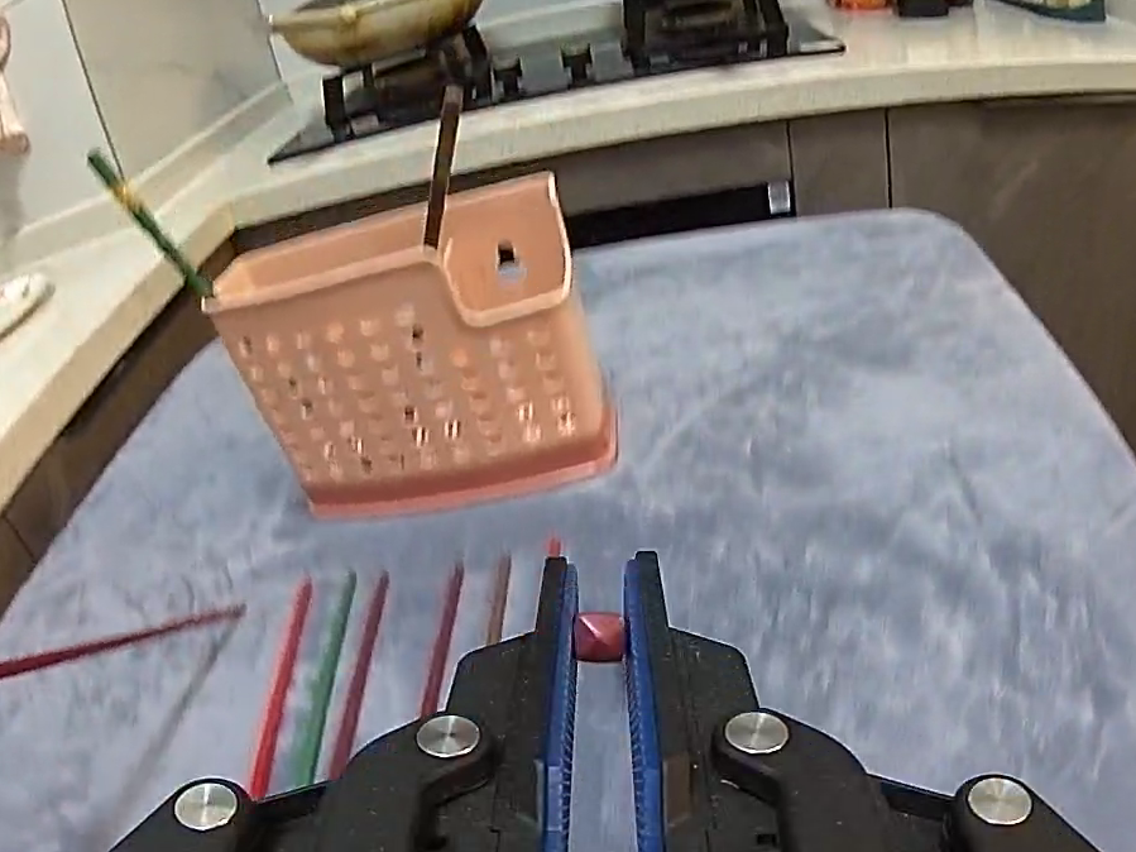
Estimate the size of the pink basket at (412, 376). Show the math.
True size ≈ 16.1 cm
Edges: (373, 218), (446, 506)
Size in pixels = √((446 - 373)² + (506 - 218)²) = 297 px
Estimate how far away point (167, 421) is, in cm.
58.2
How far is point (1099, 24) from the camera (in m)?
0.92
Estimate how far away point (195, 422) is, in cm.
56.5
